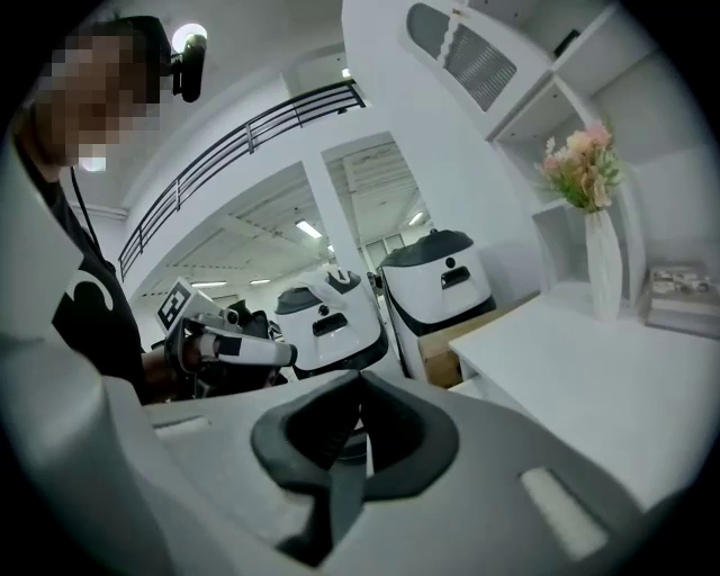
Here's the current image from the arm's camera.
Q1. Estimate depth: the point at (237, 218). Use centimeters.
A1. 221.3 cm

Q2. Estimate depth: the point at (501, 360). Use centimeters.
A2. 26.4 cm

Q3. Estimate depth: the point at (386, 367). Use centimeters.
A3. 87.3 cm

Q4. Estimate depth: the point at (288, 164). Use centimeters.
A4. 149.6 cm

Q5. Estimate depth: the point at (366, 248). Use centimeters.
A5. 540.4 cm

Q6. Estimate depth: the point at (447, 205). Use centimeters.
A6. 117.2 cm

